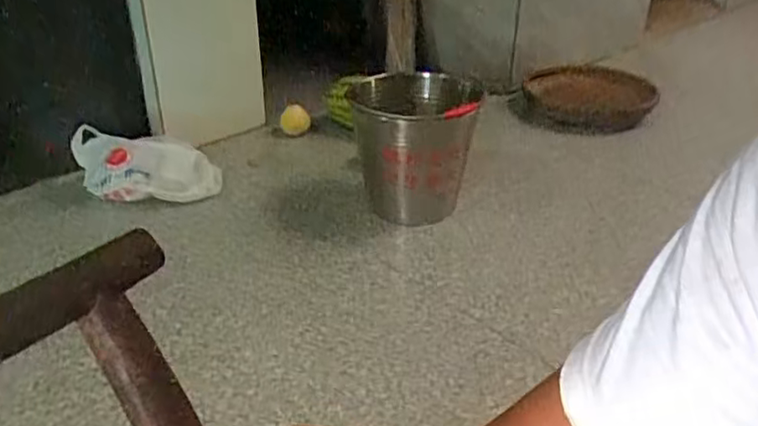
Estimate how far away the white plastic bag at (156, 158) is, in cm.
144.9
